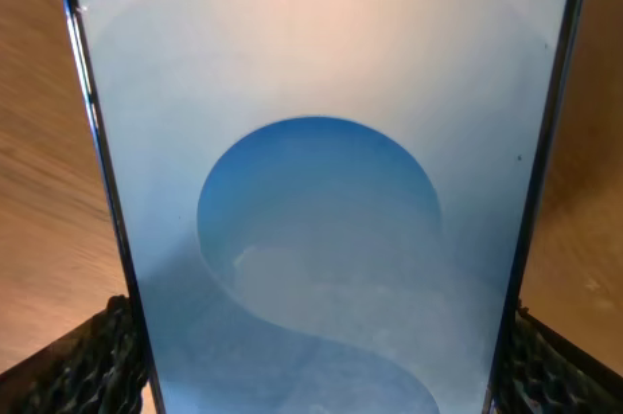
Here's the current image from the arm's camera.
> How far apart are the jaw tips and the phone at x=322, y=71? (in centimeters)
About 5.6 cm
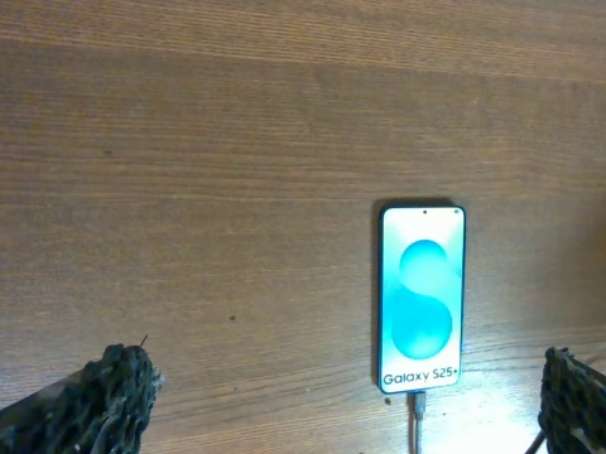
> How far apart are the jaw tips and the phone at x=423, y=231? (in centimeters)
About 25.0 cm
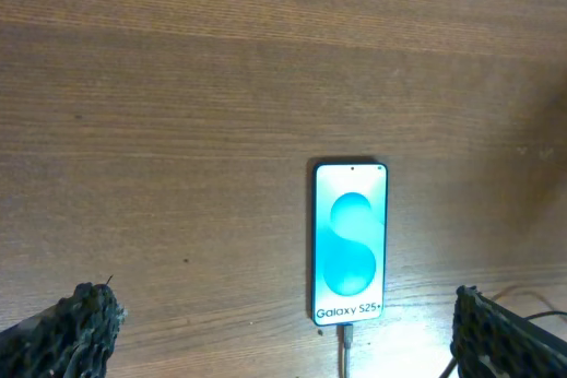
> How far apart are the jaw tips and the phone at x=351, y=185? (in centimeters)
About 25.0 cm
